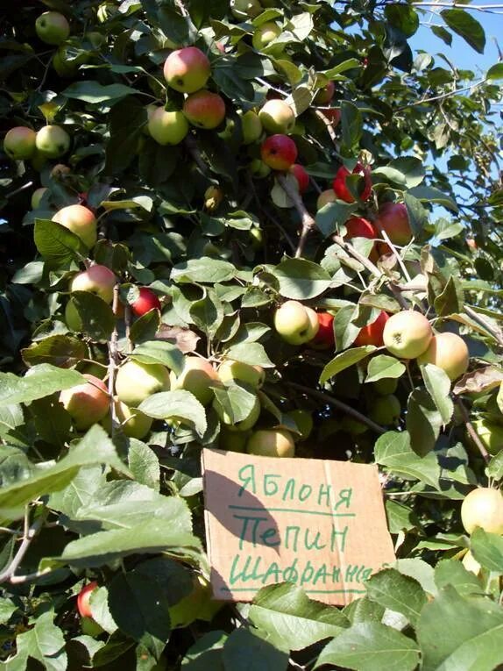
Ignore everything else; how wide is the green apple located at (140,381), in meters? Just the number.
0.06
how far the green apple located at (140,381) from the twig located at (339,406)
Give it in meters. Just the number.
0.37
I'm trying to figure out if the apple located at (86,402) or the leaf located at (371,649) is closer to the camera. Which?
leaf
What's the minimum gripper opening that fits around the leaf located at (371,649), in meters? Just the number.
0.05
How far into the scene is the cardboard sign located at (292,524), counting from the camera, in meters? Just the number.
1.21
